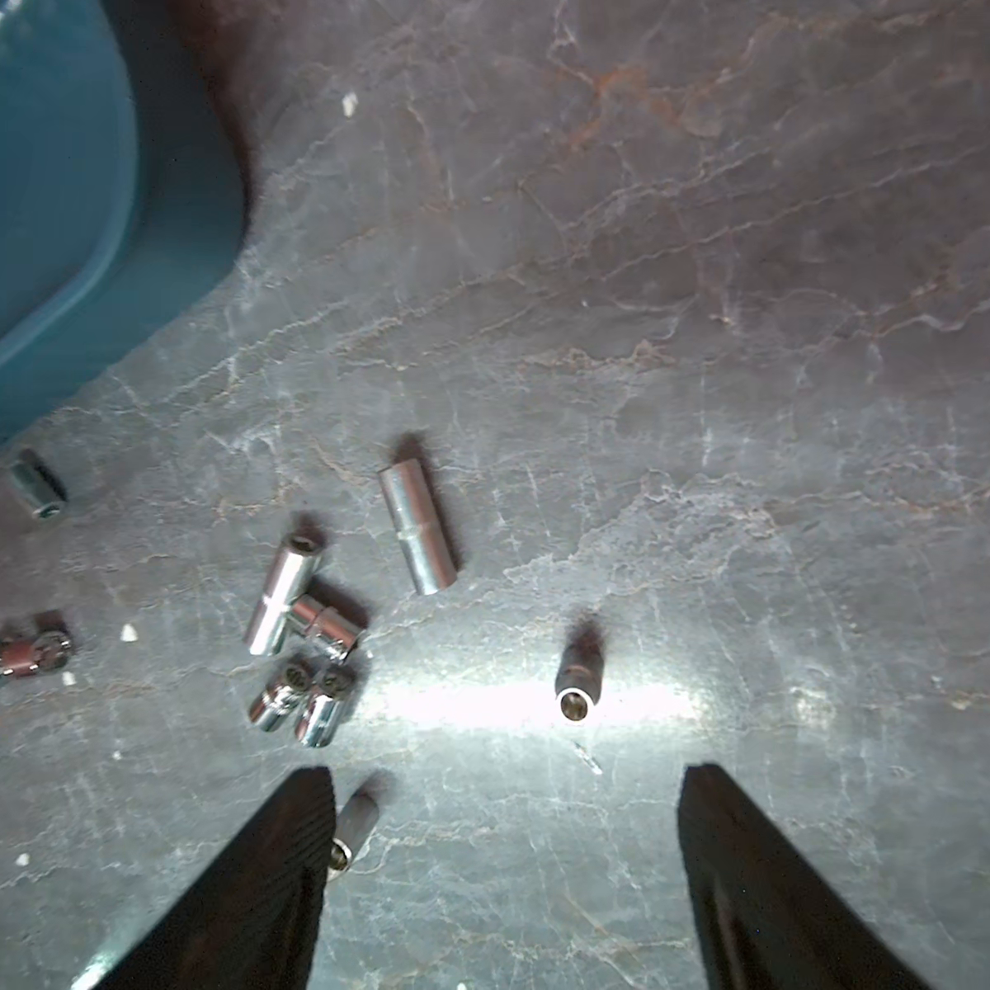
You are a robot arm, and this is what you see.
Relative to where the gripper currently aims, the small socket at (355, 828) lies 6 cm to the left and 14 cm down.
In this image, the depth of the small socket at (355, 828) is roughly 24 cm.
